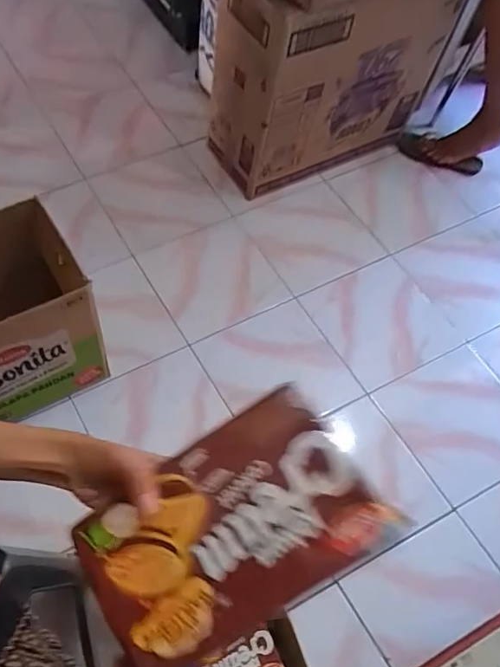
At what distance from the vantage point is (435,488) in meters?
1.05

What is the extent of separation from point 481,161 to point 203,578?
4.913 ft

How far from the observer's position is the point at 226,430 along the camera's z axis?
1.081ft

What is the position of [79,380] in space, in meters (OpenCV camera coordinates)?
(-0.358, 0.101, 0.984)

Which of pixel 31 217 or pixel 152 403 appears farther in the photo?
pixel 152 403

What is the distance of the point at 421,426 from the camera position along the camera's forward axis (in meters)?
1.11

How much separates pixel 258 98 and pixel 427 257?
22.27 inches

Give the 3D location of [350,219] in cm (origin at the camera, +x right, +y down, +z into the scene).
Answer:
(25.2, -28.4, 142.6)

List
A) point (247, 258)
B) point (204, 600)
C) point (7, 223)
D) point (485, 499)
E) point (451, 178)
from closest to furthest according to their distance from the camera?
point (204, 600), point (7, 223), point (485, 499), point (247, 258), point (451, 178)

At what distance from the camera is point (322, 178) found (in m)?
1.48

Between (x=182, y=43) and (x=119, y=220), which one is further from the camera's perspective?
(x=182, y=43)

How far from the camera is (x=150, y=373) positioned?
108.6 cm

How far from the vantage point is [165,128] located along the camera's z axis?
138.3cm

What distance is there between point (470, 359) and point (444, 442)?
0.744 feet

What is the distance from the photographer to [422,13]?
119.1 cm

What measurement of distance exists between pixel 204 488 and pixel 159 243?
104.3 cm

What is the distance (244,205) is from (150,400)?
23.24 inches

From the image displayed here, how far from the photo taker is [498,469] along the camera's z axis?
3.517 feet

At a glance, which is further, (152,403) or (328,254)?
(328,254)

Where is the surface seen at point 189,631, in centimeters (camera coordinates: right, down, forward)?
(-3.8, 18.9, 28.3)

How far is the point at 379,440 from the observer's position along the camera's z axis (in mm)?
1092

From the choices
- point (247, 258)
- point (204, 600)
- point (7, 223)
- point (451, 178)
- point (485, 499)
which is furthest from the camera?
point (451, 178)

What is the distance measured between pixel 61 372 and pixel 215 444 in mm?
695
